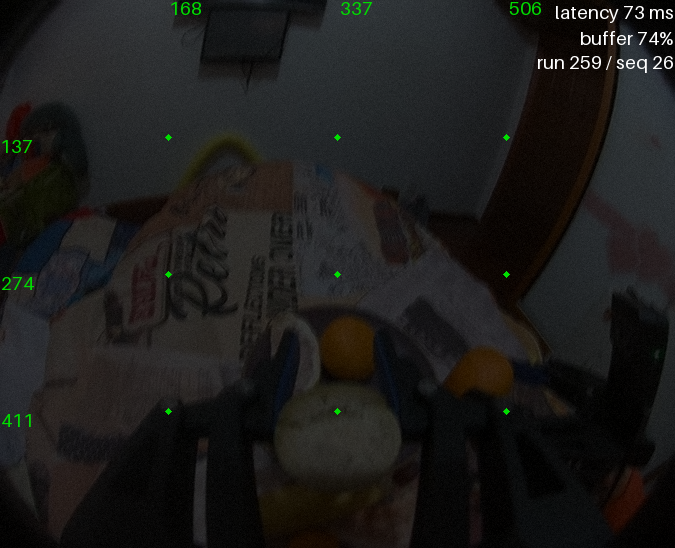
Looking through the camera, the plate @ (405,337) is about 28.9 cm away.
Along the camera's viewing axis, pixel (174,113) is 94.2 cm out.
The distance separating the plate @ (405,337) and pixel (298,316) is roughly 12.5 cm.
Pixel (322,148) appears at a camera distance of 139.3 cm.
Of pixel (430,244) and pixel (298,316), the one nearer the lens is pixel (298,316).
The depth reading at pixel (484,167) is 187.2 cm.
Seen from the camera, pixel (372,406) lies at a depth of 7.5 cm.
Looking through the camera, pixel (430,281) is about 41.8 cm away.
